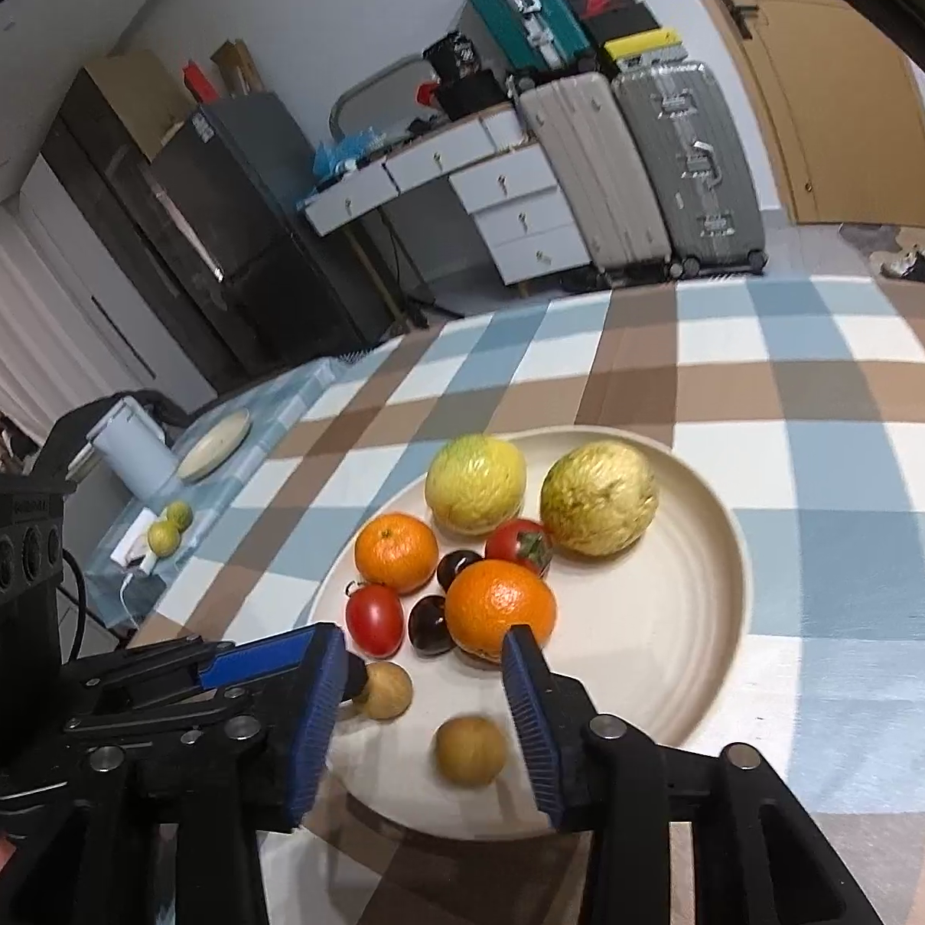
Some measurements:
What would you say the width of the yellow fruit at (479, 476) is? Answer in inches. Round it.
About 2 inches
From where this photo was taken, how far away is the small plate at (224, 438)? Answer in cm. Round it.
About 88 centimetres
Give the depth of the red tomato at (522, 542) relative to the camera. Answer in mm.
About 192 millimetres
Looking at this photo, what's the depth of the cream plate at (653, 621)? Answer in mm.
About 166 millimetres
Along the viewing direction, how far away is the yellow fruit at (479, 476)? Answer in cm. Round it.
About 22 centimetres
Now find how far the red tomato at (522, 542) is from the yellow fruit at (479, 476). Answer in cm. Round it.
About 4 centimetres
